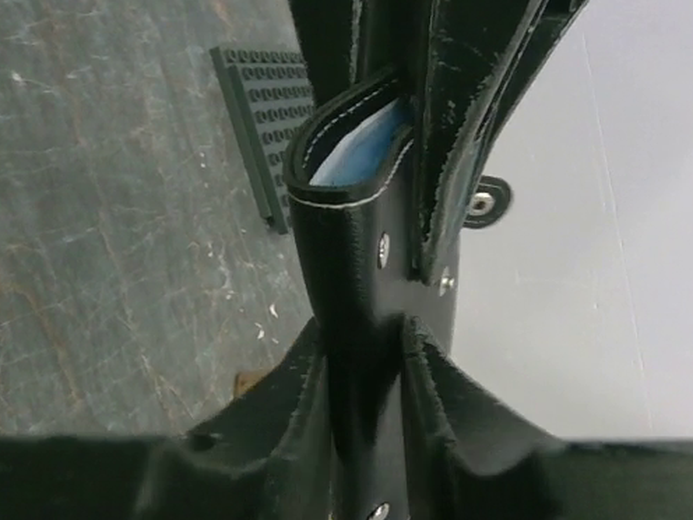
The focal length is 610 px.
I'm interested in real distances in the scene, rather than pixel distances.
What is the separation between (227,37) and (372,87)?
378 mm

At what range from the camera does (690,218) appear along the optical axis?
26.01 inches

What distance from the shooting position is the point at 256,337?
0.432 meters

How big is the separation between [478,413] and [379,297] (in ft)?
0.132

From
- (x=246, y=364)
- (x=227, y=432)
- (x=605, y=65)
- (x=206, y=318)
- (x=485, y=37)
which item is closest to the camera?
(x=227, y=432)

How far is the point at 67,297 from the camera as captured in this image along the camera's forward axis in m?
0.302

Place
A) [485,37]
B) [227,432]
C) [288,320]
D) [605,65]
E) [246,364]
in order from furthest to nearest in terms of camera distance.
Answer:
[605,65] > [288,320] > [246,364] > [485,37] > [227,432]

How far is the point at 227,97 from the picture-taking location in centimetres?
44.4

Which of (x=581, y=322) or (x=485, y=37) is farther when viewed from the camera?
(x=581, y=322)

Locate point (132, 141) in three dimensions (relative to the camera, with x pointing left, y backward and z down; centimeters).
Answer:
(12.4, -35.7, -6.9)

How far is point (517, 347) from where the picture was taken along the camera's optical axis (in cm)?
74.6

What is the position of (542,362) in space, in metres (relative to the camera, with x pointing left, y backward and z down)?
(-0.243, -0.733, 0.126)

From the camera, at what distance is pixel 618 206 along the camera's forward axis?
0.695m

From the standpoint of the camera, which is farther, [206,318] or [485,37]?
[206,318]

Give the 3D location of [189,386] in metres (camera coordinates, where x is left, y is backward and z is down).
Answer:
(0.093, -0.365, 0.075)

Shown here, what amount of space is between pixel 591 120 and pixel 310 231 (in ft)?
2.264

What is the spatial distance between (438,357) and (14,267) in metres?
0.238

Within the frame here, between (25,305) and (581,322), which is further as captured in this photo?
(581,322)

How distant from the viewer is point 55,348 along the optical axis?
0.291 m

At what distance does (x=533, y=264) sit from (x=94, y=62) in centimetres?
55.7

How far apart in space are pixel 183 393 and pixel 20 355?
4.14 inches

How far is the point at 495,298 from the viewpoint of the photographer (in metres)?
0.760

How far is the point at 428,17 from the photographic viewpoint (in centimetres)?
11.6
